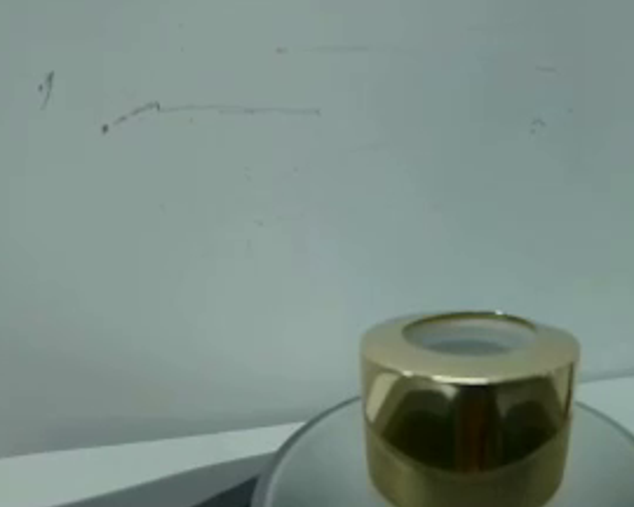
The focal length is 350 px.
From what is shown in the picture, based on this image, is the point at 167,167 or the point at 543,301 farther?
the point at 167,167

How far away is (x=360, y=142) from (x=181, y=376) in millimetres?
181

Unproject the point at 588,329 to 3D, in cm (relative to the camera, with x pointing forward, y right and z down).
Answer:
(18.1, 17.4, 5.1)

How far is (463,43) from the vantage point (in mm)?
170

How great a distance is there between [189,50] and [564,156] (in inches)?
8.81

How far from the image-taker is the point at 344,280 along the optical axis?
0.20 m

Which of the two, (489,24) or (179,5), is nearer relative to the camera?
(489,24)

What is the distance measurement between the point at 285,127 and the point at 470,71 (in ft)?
0.34

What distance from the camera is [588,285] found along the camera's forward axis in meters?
0.18

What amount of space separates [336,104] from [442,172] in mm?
68

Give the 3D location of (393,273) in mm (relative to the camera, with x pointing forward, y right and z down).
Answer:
(198, 42, 11)

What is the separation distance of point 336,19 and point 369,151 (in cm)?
7.5

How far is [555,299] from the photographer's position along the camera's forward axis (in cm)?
18.3

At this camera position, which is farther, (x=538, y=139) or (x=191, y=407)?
(x=191, y=407)

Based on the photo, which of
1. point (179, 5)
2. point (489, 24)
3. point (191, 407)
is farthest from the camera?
point (191, 407)

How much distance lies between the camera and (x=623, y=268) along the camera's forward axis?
17.0 cm

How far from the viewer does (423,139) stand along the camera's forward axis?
0.18 meters

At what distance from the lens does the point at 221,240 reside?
0.693ft

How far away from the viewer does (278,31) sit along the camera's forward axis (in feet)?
0.61

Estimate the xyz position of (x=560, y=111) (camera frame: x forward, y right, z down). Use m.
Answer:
(0.164, 0.133, -0.088)

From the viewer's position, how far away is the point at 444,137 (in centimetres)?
18.0

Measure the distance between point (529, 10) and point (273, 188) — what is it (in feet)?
0.59

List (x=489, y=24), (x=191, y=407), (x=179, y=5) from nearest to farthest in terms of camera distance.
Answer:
(x=489, y=24)
(x=179, y=5)
(x=191, y=407)
